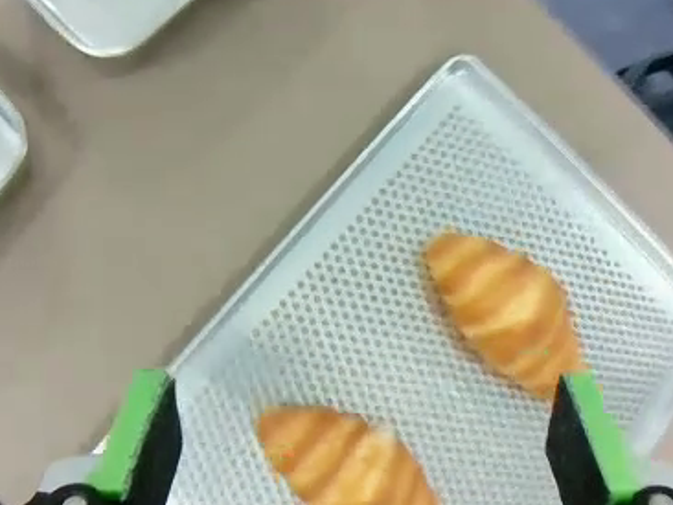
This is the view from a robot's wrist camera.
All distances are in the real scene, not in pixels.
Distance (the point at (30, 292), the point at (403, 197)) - 250 mm
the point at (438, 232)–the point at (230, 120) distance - 155 mm
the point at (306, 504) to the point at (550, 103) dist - 322 mm
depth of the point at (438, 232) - 439 mm
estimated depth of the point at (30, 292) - 392 mm
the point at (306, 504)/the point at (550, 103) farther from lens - the point at (550, 103)
